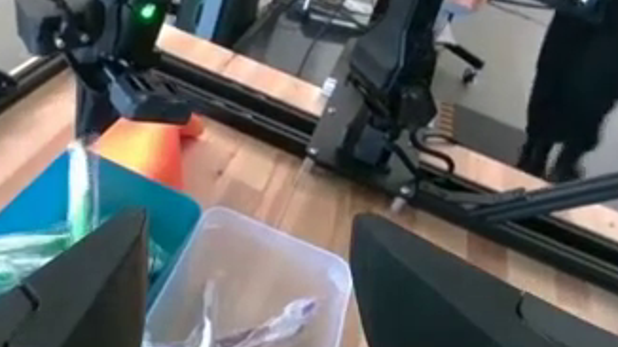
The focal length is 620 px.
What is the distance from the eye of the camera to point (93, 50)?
43.7 cm

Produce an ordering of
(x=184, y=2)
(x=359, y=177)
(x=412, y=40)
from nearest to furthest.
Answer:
(x=412, y=40) < (x=359, y=177) < (x=184, y=2)

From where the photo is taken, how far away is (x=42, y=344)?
5.9cm

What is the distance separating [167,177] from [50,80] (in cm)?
24.0

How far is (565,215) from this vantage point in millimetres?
804

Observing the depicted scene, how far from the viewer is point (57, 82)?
66.6cm

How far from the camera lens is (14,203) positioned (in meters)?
0.421

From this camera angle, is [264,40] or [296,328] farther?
[264,40]

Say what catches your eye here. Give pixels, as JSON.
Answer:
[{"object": "toothbrush", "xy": [82, 182]}]

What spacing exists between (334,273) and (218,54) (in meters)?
0.449

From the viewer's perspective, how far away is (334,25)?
2889mm

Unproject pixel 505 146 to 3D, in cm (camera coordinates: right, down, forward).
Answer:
(83.5, -12.1, 287.4)

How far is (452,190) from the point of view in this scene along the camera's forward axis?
754mm

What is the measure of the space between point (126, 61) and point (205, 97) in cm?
28.1

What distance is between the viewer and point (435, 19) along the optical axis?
2.043ft

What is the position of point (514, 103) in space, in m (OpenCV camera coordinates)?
(1.008, -0.358, 3.301)

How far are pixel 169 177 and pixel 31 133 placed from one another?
0.167 m

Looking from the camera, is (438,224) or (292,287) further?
(438,224)
